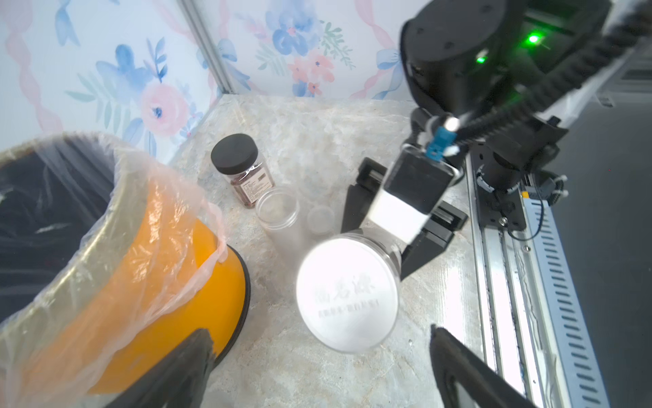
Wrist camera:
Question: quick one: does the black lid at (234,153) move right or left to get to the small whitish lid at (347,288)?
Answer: right

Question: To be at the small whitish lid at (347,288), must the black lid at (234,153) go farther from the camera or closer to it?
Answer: closer

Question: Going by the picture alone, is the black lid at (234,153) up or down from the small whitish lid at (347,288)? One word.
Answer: up

